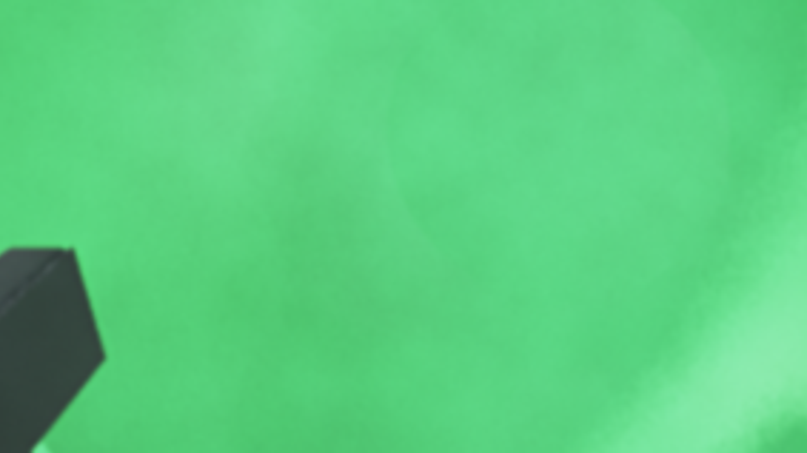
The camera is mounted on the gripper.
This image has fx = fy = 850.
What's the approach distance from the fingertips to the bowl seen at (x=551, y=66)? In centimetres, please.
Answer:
About 6.0 cm
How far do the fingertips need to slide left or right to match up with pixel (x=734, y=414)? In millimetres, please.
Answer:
46 mm to the right
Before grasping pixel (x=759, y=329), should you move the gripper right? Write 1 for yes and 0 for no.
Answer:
1
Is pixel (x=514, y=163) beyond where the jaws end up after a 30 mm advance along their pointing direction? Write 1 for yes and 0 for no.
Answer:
1
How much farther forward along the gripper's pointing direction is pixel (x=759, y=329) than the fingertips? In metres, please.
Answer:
About 0.041 m
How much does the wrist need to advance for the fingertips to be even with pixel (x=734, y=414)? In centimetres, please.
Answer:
About 3.3 cm
